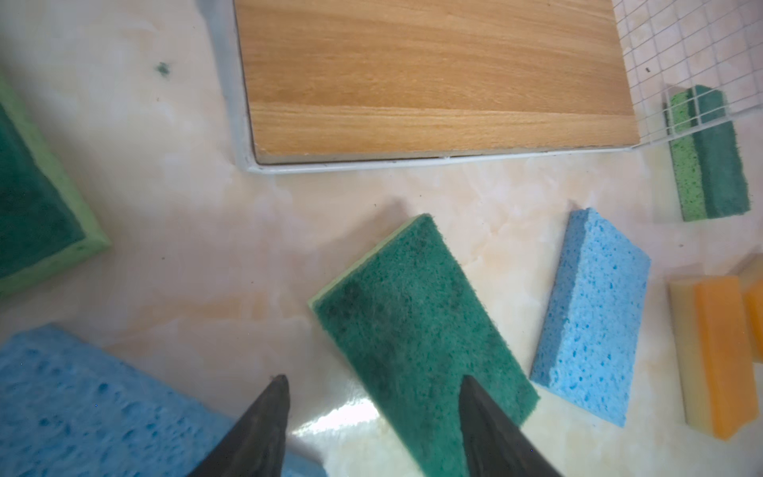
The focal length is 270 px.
right or left: where does the green-topped sponge @ <62, 222> have to go to get to the green sponge @ <401, 313>?
=> Right.
Which is positioned farther from the gripper's fingertips, the lowest oak board @ <382, 78> or the blue sponge @ <586, 348>?
=> The blue sponge.
Is the blue sponge @ <586, 348> a place that the green-topped sponge @ <62, 222> reaches by moving closer to the camera or farther from the camera?
=> Farther.
